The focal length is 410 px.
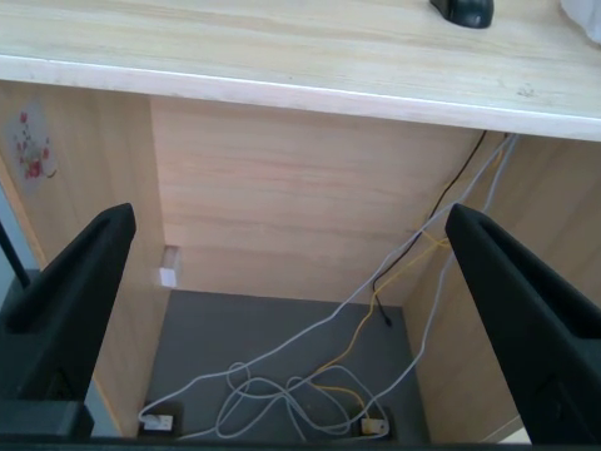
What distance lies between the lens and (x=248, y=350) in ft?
3.85

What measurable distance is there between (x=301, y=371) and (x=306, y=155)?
599 millimetres

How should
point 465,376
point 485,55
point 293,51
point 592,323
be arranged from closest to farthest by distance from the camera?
point 592,323
point 293,51
point 485,55
point 465,376

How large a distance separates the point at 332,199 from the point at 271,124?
0.837ft

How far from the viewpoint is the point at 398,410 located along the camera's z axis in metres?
1.14

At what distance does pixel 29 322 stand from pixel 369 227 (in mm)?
1049

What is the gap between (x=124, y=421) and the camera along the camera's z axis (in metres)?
0.84

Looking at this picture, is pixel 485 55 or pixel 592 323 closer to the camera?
pixel 592 323

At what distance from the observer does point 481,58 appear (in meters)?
0.37

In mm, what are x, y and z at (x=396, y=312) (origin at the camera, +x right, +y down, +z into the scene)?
(291, 270, 1321)

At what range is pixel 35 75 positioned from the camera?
255 mm

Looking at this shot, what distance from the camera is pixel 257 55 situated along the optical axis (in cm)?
30.0

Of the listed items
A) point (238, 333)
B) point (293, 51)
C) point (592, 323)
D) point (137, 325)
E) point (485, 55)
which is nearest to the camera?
point (592, 323)

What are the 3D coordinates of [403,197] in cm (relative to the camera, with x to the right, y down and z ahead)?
(24.4, -6.6, 103.4)

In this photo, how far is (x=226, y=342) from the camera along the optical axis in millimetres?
1178

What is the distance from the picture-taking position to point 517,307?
10.3 centimetres

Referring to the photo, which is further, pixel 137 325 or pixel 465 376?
pixel 465 376

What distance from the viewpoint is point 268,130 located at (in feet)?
2.90

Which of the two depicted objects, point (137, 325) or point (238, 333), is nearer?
point (137, 325)

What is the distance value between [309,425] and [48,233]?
2.835 feet

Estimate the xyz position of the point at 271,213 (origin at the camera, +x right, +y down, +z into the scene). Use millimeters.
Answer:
(-77, -29, 1052)

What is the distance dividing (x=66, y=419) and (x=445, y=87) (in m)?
0.31
